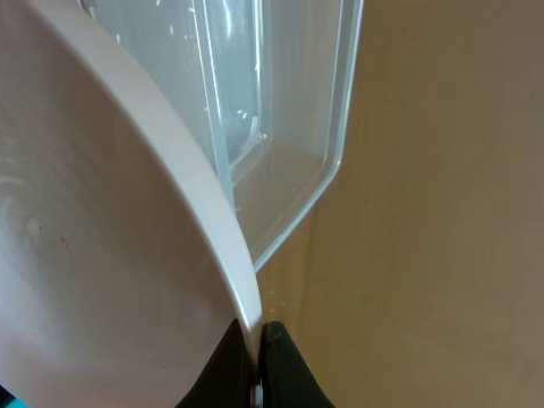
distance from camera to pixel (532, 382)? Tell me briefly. Relative to the camera, pixel (532, 382) sits at a depth of 67.0 cm.
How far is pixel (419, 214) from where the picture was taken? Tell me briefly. Measured from the camera, pixel (419, 214) is 60.5 cm away.
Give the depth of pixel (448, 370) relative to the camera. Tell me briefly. The distance between the lens and pixel (448, 370) is 78.3 cm.
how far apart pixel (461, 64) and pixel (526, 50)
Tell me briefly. From pixel (461, 64) to pixel (526, 50) it is 6.4 cm.
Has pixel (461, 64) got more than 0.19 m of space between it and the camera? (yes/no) Yes
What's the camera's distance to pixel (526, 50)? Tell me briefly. From the viewpoint of this photo, pixel (526, 50) is 41.3 cm away.
